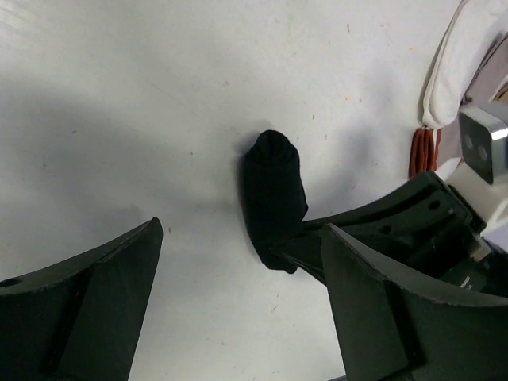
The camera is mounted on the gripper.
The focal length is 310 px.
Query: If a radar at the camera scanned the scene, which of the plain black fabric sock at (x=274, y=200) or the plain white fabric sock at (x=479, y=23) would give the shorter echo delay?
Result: the plain black fabric sock
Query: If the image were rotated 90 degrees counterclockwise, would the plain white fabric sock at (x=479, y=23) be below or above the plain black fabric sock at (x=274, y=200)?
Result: above
